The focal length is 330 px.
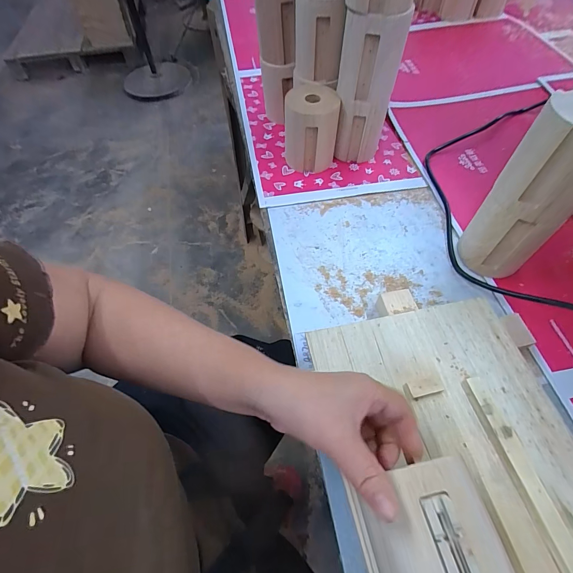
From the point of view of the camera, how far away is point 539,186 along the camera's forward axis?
1.041 ft

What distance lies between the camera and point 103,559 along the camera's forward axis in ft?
0.46

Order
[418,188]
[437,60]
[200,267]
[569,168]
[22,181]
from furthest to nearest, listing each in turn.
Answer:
[22,181] → [200,267] → [437,60] → [418,188] → [569,168]

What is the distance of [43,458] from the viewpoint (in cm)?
14.2

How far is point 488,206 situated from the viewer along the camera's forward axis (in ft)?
1.24

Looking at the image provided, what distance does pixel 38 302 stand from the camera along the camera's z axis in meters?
0.22

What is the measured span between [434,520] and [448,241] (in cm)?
36.7

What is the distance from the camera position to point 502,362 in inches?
13.20

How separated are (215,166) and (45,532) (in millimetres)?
1715

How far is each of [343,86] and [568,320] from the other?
0.44m

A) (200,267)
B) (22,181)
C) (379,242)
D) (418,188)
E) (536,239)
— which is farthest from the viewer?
(22,181)

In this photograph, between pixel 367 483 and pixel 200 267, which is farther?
pixel 200 267

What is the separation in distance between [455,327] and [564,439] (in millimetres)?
129

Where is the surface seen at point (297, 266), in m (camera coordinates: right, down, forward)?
(0.015, -0.027, 0.439)

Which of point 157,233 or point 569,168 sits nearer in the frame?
point 569,168

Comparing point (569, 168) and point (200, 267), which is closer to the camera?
point (569, 168)

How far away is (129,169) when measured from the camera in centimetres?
166.2

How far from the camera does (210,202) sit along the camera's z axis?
150.8cm

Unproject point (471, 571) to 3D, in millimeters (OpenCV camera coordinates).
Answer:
(102, 157, 181)

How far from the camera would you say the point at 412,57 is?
2.545 ft

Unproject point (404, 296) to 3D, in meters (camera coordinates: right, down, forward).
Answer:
(0.138, 0.012, 0.381)

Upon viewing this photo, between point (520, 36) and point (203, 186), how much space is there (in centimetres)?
121.2

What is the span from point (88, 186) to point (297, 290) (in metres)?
1.59
